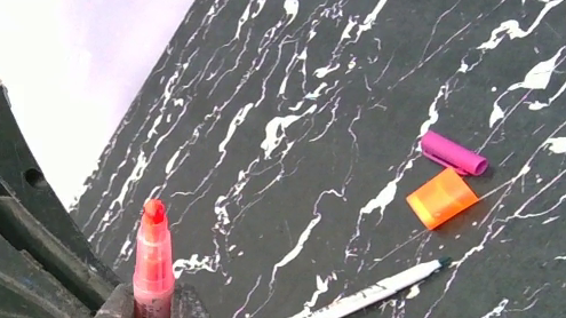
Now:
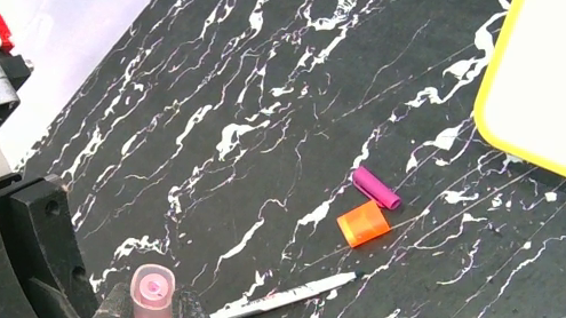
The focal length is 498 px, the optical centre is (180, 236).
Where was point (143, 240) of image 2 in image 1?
[192, 260]
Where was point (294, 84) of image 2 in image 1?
[340, 59]
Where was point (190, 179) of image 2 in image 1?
[236, 185]
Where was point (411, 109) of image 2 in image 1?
[485, 52]
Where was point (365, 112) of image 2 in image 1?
[427, 70]
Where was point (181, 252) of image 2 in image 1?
[232, 266]
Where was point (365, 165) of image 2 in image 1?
[435, 129]
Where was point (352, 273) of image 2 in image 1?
[436, 262]
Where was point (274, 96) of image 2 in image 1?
[319, 78]
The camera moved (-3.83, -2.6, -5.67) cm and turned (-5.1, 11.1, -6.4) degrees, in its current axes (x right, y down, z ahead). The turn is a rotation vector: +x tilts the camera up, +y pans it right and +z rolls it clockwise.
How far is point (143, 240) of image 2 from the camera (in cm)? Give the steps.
Match in image 1: (192, 260)
Lens distortion: small
Corrected for the turn = (192, 260) rotated by (5.1, -11.1, 6.4) degrees = (95, 211)
Parallax in x = 95 - 143 = -48 px
Pixels from centre = 95 - 180 = -85 px
Depth = (focal length * move right - pixels from centre * move ahead) / parallax = (498 * (-3.83) - (-85) * (-5.67)) / (-48) = (-1907.34 - 481.95) / (-48) = -2389.29 / (-48) = 49.8 cm
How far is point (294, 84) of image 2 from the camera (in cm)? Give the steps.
Match in image 1: (340, 59)
Lens distortion: small
Corrected for the turn = (340, 59) rotated by (5.1, -11.1, 6.4) degrees = (263, 31)
Parallax in y = 31 - 84 = -53 px
Pixels from centre = 31 - 236 = -205 px
Depth = (focal length * move down - pixels from centre * move ahead) / parallax = (498 * (-2.6) - (-205) * (-5.67)) / (-53) = (-1294.8 - 1162.35) / (-53) = -2457.15 / (-53) = 46.4 cm
